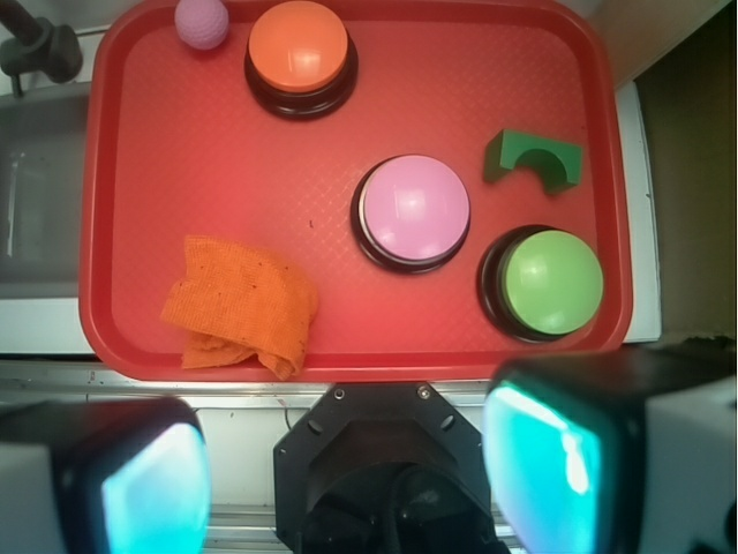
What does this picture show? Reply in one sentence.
It shows a top-down view of a red tray with three colourful push buttons, a ball, an arch-shaped block and a cloth, with parts of a gripper in the foreground.
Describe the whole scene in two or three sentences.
A red tray holds three round push buttons with dark bases, one orange, one pink and one green, along with a purple textured ball, a green arch-shaped block and a crumpled orange cloth. Dark gripper parts with glowing cyan surfaces show at the bottom left and right. Part of a grey basin is visible to the left of the tray.
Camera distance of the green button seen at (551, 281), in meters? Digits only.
0.253
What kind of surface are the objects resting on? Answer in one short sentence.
They are resting on a red tray with raised edges.
